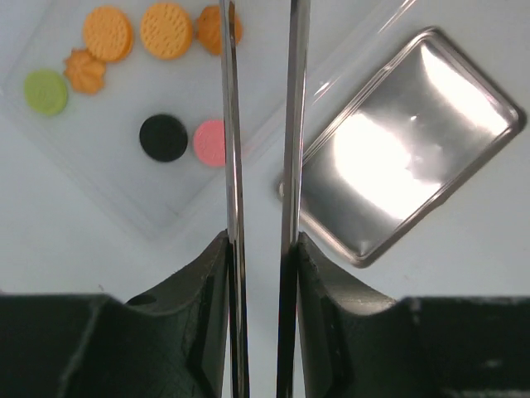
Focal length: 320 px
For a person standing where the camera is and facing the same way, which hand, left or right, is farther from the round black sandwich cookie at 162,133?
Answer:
right
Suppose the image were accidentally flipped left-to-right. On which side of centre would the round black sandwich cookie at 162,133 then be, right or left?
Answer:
right
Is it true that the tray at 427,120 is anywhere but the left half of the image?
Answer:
yes
